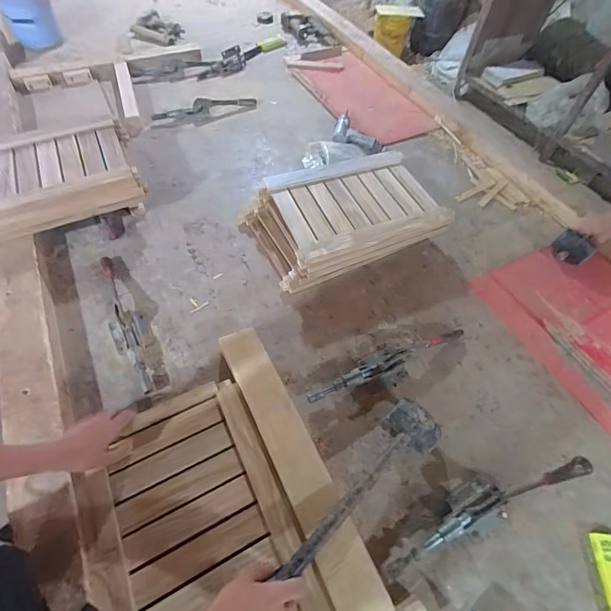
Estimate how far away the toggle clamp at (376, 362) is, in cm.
76.6
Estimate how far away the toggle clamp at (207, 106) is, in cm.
129.6
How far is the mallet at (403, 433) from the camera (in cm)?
60.4
